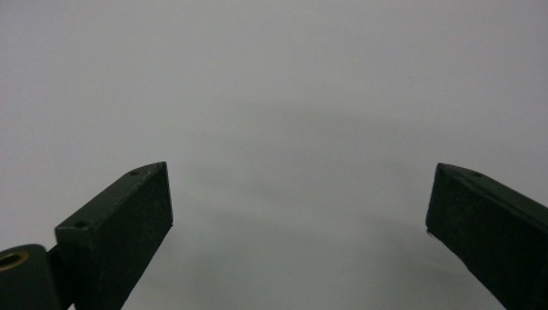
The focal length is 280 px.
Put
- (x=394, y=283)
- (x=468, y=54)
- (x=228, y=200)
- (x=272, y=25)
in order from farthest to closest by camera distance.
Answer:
(x=272, y=25) > (x=468, y=54) > (x=228, y=200) > (x=394, y=283)

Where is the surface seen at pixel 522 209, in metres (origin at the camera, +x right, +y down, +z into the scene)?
(0.056, 0.012, 0.062)

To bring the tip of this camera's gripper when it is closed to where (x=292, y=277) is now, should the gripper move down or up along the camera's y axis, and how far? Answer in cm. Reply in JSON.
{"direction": "down", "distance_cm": 3.8}

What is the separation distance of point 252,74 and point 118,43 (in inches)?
4.02

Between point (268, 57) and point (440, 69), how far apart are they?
10.3 cm

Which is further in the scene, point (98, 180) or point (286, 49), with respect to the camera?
point (286, 49)

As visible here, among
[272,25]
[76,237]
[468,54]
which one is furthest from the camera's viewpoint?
[272,25]

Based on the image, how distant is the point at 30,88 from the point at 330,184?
185mm

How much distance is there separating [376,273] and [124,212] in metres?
0.086

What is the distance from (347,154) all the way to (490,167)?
0.063m

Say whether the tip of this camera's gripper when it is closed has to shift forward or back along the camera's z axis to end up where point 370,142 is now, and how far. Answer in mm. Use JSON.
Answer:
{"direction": "forward", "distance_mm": 23}

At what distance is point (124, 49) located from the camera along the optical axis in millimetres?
188

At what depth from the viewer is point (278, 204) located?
119mm

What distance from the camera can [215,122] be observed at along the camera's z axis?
0.482 feet

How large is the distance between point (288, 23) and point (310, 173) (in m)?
0.124

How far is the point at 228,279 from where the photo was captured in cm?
10.2

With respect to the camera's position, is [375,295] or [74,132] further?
[74,132]

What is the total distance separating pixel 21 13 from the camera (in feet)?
0.726

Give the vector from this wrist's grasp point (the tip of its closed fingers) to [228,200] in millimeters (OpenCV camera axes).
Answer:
(-28, 13, 8)

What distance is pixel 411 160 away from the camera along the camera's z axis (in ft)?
0.421

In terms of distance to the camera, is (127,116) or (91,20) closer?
(127,116)

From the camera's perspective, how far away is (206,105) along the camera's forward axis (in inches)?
6.07

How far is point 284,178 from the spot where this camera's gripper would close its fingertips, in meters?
0.014

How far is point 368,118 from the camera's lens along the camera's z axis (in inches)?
5.68

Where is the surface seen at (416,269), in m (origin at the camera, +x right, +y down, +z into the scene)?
(0.052, 0.042, 0.102)

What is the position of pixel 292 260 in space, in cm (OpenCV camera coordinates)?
(0.7, 4.0, 10.6)

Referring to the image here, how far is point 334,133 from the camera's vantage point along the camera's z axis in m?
0.139
